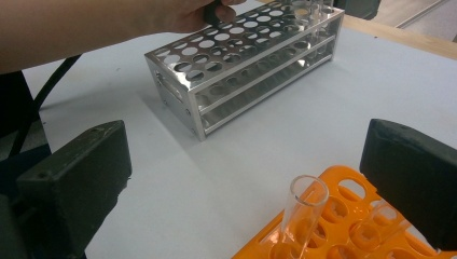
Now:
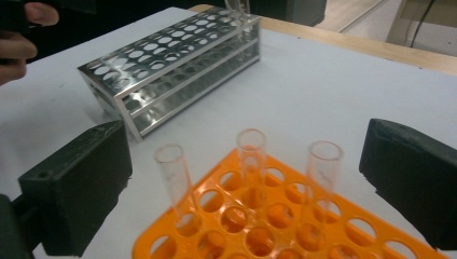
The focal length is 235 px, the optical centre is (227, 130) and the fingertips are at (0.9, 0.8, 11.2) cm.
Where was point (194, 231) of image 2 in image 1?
out of view
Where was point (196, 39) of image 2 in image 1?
[272, 32]
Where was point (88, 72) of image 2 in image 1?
[157, 61]
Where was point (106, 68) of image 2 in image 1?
[176, 57]
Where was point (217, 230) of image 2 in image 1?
out of view
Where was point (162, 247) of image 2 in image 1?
out of view
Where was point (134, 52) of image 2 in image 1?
[204, 41]
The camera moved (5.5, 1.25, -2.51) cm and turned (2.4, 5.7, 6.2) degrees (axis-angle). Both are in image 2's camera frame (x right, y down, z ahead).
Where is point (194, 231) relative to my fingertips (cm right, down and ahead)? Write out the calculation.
Same point in image 1: out of view, so can't triangulate
Depth by eye ≈ 15.6 cm
Right of the camera = (x - centre x) * depth / focal length = (194 - 227) * 15.6 / 235 = -2.2 cm
Down from the camera = (y - centre y) * depth / focal length = (231 - 130) * 15.6 / 235 = 6.7 cm
Offset = (right, down, depth) - fingertips = (-2.2, 6.7, 15.6) - (0.9, 0.8, 11.2) = (-3.1, 5.9, 4.4) cm
Would the fingertips close on that exact spot? no
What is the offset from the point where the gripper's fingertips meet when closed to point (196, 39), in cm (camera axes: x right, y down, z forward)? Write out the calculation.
Same point in image 1: (272, 32)
Lens distortion: small
Without the rotation = (272, 32) rotated by (-2.4, -5.7, -6.2) degrees = (238, 42)
Disparity in x = 238 - 196 = 42 px
Pixels from centre = 238 - 227 = 11 px
Depth = (focal length * move right - pixels from centre * move ahead) / disparity = (235 * 5.5 - 11 * (-2.51)) / 42 = (1292.5 - (-27.61)) / 42 = 1320.11 / 42 = 31.4 cm
Right of the camera = (x - centre x) * depth / focal length = (196 - 227) * 31.4 / 235 = -4.1 cm
Down from the camera = (y - centre y) * depth / focal length = (39 - 130) * 31.4 / 235 = -12.2 cm
Offset = (right, down, depth) - fingertips = (-4.1, -12.2, 31.4) - (0.9, 0.8, 11.2) = (-5.0, -13.0, 20.2) cm
Would the fingertips close on that exact spot? no
